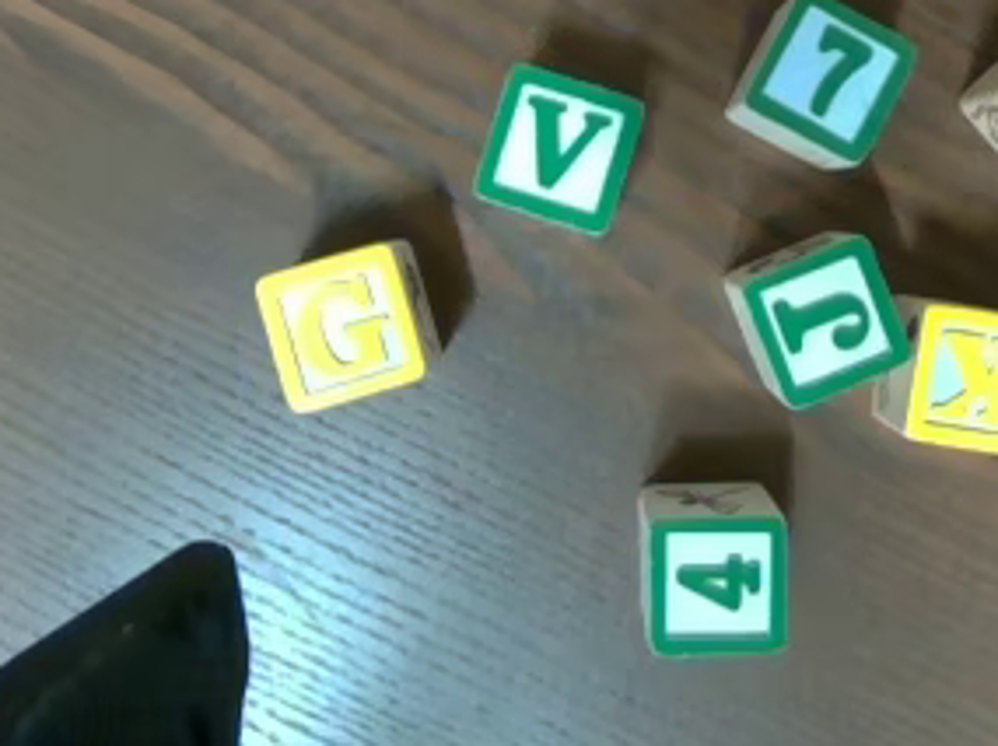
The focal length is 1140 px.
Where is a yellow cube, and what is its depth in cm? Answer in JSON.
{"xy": [341, 306], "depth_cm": 24.1}
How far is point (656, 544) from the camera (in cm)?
24.5
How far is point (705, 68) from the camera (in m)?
0.28
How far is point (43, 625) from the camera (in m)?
0.27
